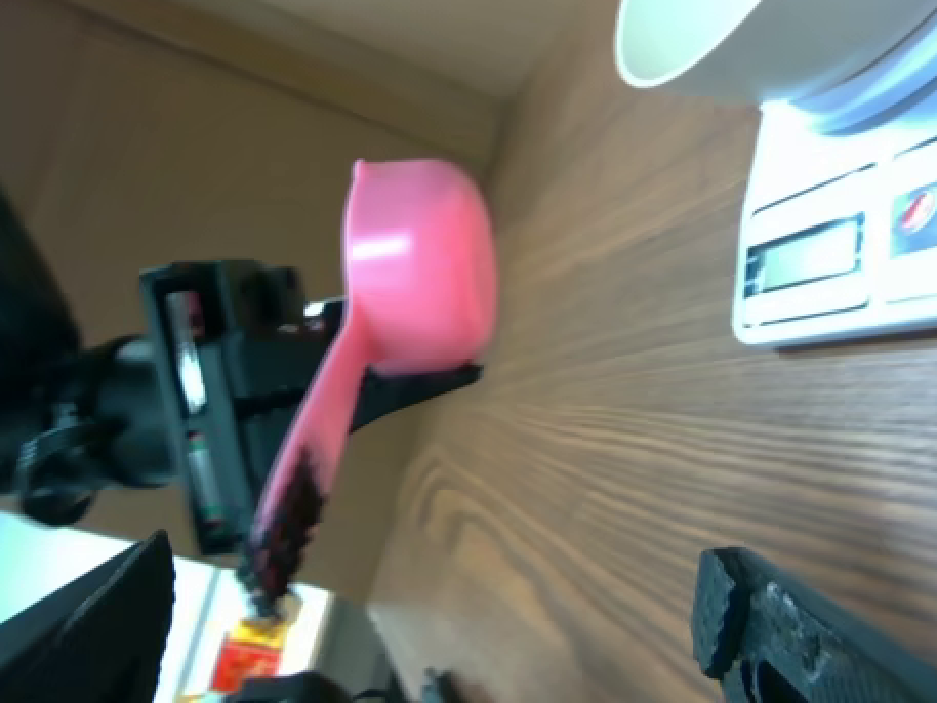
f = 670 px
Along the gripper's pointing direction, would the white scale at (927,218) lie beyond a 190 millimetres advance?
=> no
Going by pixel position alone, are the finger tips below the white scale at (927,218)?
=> yes
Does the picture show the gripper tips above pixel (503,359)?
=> no
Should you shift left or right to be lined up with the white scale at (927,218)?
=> right
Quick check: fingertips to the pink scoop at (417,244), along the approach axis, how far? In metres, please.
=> 0.117 metres
